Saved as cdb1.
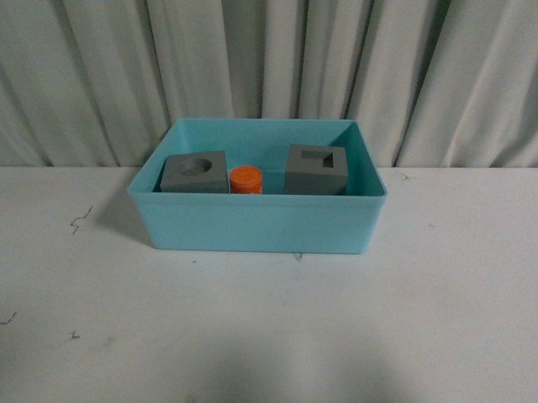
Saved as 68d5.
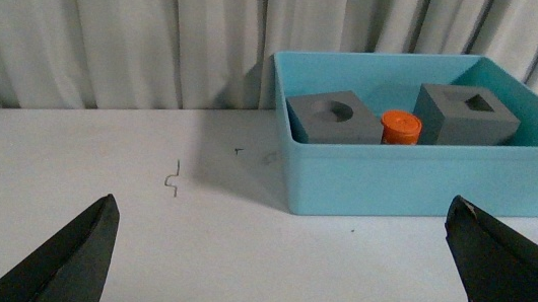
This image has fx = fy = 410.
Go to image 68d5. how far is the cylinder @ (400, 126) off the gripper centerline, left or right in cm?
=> 17.2 cm to the right, roughly.
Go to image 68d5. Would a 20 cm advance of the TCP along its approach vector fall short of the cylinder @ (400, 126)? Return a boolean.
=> true
